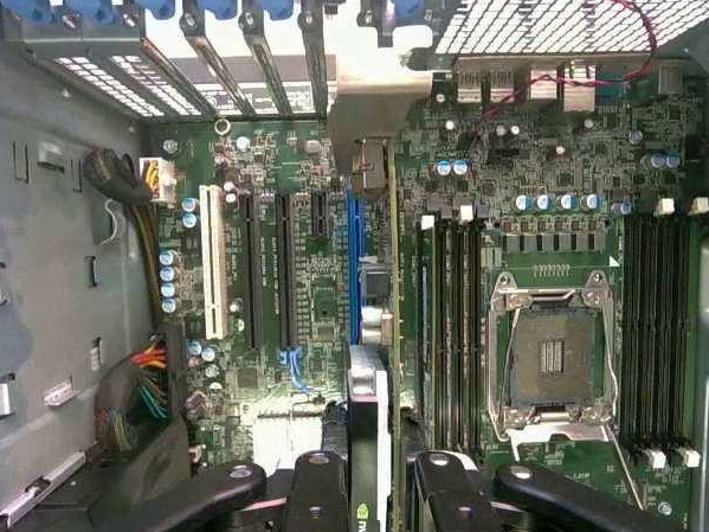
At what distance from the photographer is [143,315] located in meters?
0.262

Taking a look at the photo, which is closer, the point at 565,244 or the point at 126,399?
the point at 126,399

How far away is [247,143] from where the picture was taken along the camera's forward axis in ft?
0.878

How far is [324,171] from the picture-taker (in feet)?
0.890

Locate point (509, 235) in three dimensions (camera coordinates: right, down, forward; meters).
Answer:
(0.090, -0.018, 0.271)

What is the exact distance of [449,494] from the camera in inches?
3.48

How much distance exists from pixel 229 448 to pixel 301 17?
234mm

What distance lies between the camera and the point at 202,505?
0.277 feet

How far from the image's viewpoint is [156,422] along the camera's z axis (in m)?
0.242

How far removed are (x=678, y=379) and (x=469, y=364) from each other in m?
0.128

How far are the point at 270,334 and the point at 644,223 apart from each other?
0.226 metres

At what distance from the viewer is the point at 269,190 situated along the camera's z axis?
10.64 inches

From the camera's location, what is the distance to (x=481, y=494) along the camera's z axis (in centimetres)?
8.8

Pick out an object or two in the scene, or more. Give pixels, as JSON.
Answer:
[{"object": "gpu", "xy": [369, 392]}]

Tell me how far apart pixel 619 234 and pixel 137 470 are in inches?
11.23

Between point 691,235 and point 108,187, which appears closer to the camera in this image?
point 108,187

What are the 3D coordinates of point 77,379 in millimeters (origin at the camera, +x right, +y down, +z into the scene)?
(-119, 49, 196)

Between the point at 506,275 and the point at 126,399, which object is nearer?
the point at 126,399
